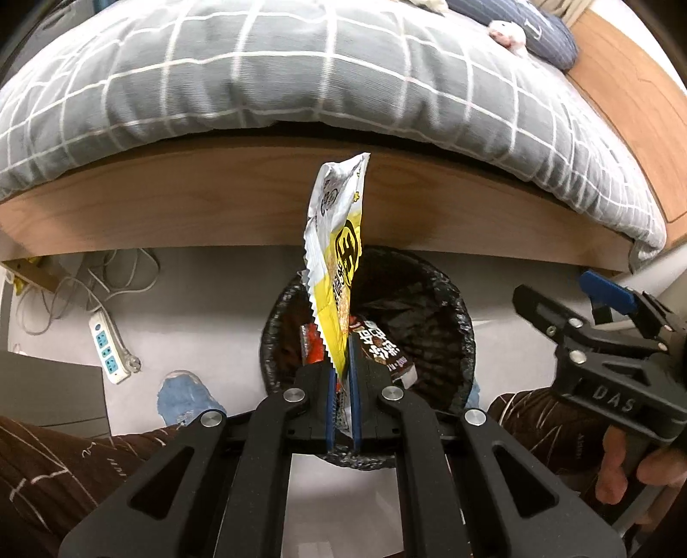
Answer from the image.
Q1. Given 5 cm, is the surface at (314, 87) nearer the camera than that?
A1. No.

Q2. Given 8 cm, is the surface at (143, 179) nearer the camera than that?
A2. No.

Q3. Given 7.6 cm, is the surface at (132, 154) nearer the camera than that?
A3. No.

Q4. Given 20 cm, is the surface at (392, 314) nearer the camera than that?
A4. No.

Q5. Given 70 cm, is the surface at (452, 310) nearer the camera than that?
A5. Yes.

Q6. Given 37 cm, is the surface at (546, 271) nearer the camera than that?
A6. No.

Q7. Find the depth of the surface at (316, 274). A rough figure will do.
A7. 8 cm.

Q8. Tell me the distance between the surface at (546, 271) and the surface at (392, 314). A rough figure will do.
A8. 79 cm.

